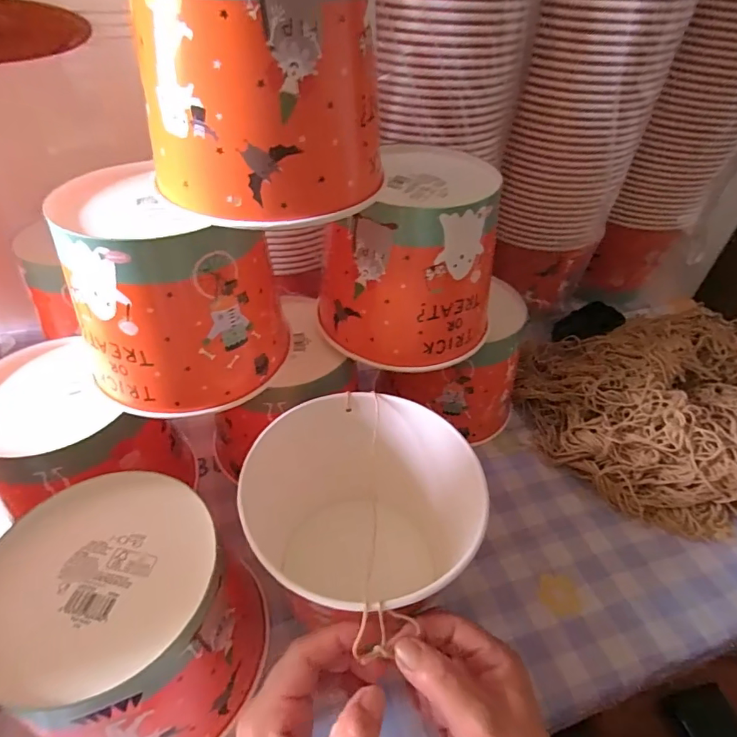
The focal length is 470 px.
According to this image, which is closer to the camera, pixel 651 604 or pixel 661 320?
pixel 651 604

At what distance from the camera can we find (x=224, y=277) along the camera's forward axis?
0.306 meters

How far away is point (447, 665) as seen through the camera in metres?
0.250

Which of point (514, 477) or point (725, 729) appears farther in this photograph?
point (725, 729)

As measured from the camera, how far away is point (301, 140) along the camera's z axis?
0.856 ft

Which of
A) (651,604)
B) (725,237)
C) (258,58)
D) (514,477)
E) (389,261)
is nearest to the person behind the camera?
(258,58)

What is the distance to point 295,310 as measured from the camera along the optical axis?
1.579 ft

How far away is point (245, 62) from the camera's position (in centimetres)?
23.4

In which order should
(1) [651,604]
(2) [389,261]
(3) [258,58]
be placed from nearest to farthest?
(3) [258,58] < (2) [389,261] < (1) [651,604]

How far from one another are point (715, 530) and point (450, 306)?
34.1 centimetres

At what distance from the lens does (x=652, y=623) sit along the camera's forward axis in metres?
0.385

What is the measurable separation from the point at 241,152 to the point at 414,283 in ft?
0.488

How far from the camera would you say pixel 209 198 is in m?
0.279

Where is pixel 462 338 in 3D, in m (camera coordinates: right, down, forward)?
(0.079, -0.026, 0.396)

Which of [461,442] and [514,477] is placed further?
[514,477]

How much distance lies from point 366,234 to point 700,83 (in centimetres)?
48.3

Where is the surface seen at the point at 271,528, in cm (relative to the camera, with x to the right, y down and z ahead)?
(-8.4, 13.9, 40.7)

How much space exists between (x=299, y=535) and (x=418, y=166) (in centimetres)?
33.1

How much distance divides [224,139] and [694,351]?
549 millimetres

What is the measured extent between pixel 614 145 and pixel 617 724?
665mm

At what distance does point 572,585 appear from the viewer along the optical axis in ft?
1.338

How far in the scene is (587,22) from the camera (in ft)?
1.329

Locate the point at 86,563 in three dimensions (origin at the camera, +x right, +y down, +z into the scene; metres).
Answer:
(-0.167, 0.116, 0.280)
